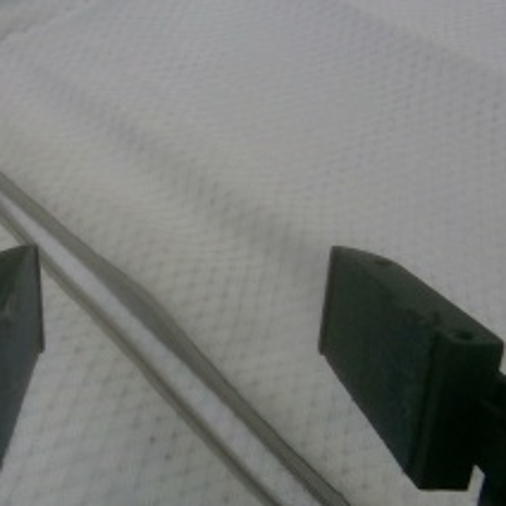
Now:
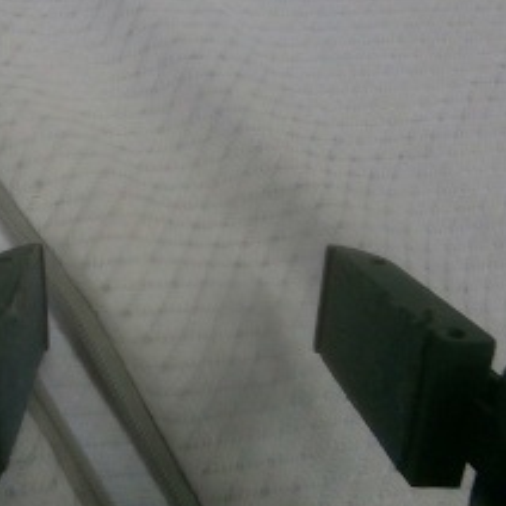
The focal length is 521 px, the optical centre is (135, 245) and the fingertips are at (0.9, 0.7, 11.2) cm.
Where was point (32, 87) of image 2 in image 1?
[88, 187]
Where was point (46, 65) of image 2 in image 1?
[94, 175]
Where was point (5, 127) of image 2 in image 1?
[80, 209]
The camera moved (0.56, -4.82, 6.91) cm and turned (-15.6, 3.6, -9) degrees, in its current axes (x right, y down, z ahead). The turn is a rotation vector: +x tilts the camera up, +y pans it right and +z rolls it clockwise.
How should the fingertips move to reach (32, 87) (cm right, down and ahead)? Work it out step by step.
Match in image 1: (88, 187)
Lens distortion: small
Corrected for the turn = (88, 187) rotated by (15.6, -3.6, 9) degrees = (72, 24)
Parallax in y = 24 - 87 = -63 px
Pixels from centre = 24 - 245 = -221 px
Depth = (focal length · move down - pixels from centre · move ahead) / parallax = (521 · (-4.82) - (-221) · 6.91) / (-63) = (-2511.22 - (-1527.11)) / (-63) = -984.11 / (-63) = 15.6 cm
Right of the camera = (x - centre x) · depth / focal length = (32 - 135) · 15.6 / 521 = -3.1 cm
Down from the camera = (y - centre y) · depth / focal length = (87 - 245) · 15.6 / 521 = -4.7 cm
From the fingertips = (right, down, depth) - fingertips = (-3.1, -4.7, 15.6) - (0.9, 0.7, 11.2) = (-4.0, -5.4, 4.4) cm
Between the fingers? no
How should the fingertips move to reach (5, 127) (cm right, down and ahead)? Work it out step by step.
Match in image 1: (80, 209)
Lens distortion: small
Corrected for the turn = (80, 209) rotated by (15.6, -3.6, 9) degrees = (61, 48)
Parallax in y = 48 - 127 = -79 px
Pixels from centre = 48 - 245 = -197 px
Depth = (focal length · move down - pixels from centre · move ahead) / parallax = (521 · (-4.82) - (-197) · 6.91) / (-79) = (-2511.22 - (-1361.27)) / (-79) = -1149.95 / (-79) = 14.6 cm
Right of the camera = (x - centre x) · depth / focal length = (5 - 135) · 14.6 / 521 = -3.6 cm
Down from the camera = (y - centre y) · depth / focal length = (127 - 245) · 14.6 / 521 = -3.3 cm
From the fingertips = (right, down, depth) - fingertips = (-3.6, -3.3, 14.6) - (0.9, 0.7, 11.2) = (-4.5, -4.0, 3.4) cm
Between the fingers? no
